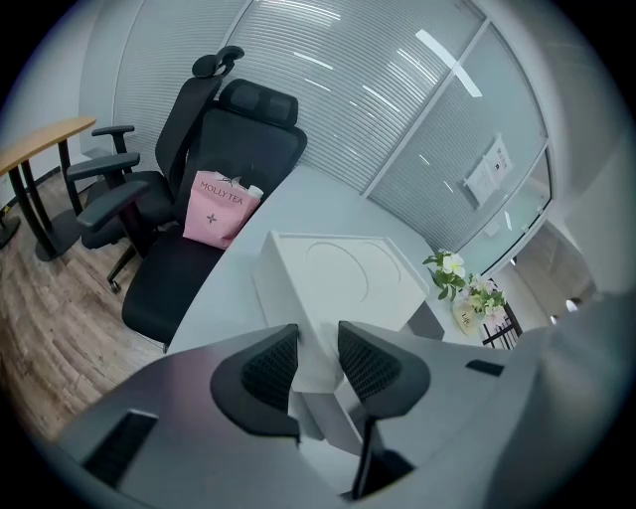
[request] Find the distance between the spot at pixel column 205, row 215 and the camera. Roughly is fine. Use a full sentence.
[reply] By my estimate, the spot at pixel column 205, row 215 is 45 cm from the camera.
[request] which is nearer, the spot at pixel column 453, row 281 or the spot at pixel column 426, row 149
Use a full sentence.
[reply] Of the spot at pixel column 453, row 281 and the spot at pixel column 426, row 149, the one in front from the camera's view is the spot at pixel column 453, row 281.
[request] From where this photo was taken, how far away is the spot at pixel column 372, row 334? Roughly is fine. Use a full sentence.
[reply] The spot at pixel column 372, row 334 appears at a camera distance of 8 cm.
